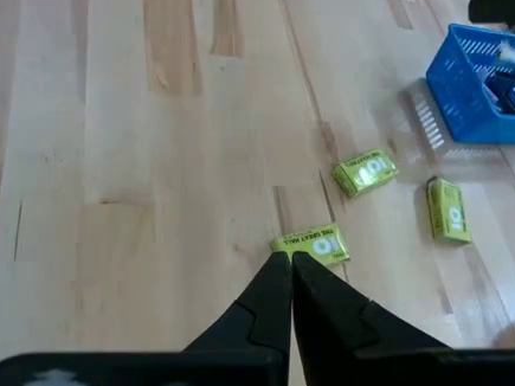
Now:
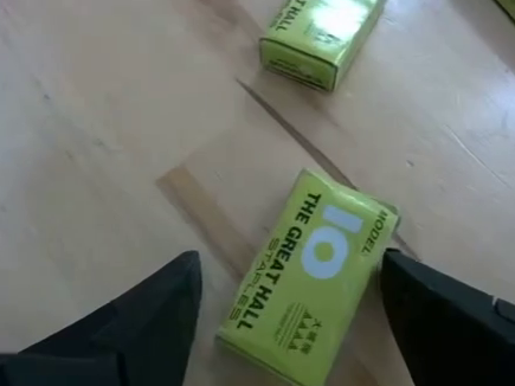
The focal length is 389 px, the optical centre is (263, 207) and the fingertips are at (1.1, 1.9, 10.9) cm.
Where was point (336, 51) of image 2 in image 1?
[360, 185]
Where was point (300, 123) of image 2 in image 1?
[332, 201]
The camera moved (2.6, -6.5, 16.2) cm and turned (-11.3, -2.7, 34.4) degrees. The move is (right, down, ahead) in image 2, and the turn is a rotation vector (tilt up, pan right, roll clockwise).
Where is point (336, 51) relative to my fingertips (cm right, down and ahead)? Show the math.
Same point in image 1: (360, 185)
Lens distortion: small
Corrected for the turn = (360, 185) rotated by (11.3, 2.7, -34.4) degrees = (329, 50)
Shift in x = 329 - 336 = -7 px, too small to triangulate
Estimated depth ~ 11.2 cm
Right of the camera = (x - centre x) * depth / focal length = (336 - 263) * 11.2 / 389 = 2.1 cm
Down from the camera = (y - centre y) * depth / focal length = (51 - 207) * 11.2 / 389 = -4.5 cm
Offset = (right, down, depth) - fingertips = (2.1, -4.5, 11.2) - (1.1, 1.9, 10.9) = (1.0, -6.4, 0.3) cm
Between the fingers? no
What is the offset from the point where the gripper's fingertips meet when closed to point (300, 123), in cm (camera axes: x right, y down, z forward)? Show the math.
Same point in image 1: (332, 201)
Lens distortion: small
Corrected for the turn = (332, 201) rotated by (11.3, 2.7, -34.4) degrees = (313, 82)
Shift in y = 82 - 123 = -41 px
Pixels from centre = 82 - 207 = -125 px
Depth = (focal length * move down - pixels from centre * move ahead) / shift = (389 * (-6.5) - (-125) * 16.2) / (-41) = (-2528.5 - (-2025)) / (-41) = -503.5 / (-41) = 12.3 cm
Right of the camera = (x - centre x) * depth / focal length = (300 - 263) * 12.3 / 389 = 1.2 cm
Down from the camera = (y - centre y) * depth / focal length = (123 - 207) * 12.3 / 389 = -2.7 cm
Offset = (right, down, depth) - fingertips = (1.2, -2.7, 12.3) - (1.1, 1.9, 10.9) = (0.1, -4.6, 1.4) cm
Between the fingers? no
